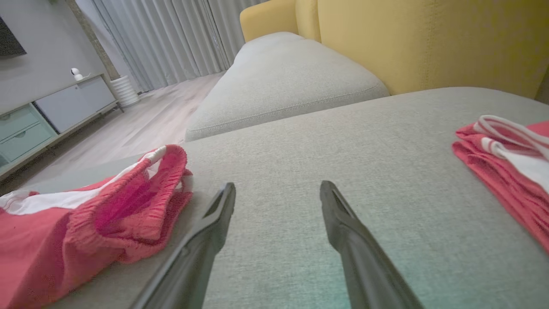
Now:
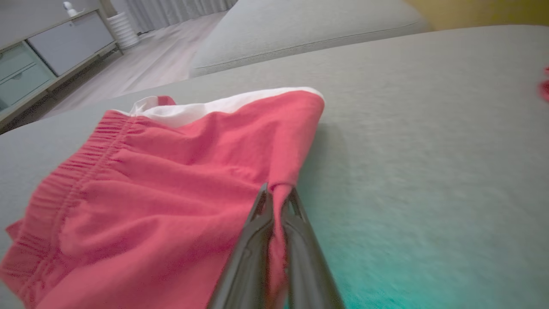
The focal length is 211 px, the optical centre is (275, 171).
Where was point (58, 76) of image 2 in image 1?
[59, 133]
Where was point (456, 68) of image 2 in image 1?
[392, 133]
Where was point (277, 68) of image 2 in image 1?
[258, 135]
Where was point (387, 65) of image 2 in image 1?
[341, 132]
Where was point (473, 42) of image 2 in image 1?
[409, 108]
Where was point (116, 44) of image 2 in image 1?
[117, 103]
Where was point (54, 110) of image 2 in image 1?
[53, 165]
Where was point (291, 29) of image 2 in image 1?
[272, 97]
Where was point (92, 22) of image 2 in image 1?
[96, 85]
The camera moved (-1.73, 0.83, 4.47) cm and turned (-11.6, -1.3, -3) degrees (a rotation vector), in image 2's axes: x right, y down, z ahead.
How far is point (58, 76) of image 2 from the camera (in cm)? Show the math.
Match in image 1: (59, 133)
Lens distortion: too large to triangulate
Estimated depth ≈ 169.5 cm
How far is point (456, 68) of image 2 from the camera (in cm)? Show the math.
Match in image 1: (392, 133)
Lens distortion: too large to triangulate
Estimated depth ≈ 18.0 cm
